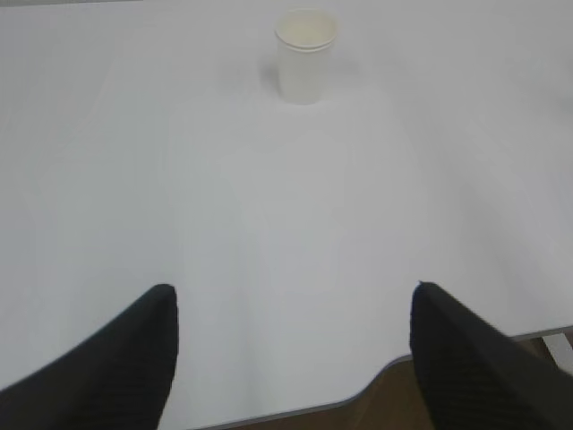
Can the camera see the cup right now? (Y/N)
Y.

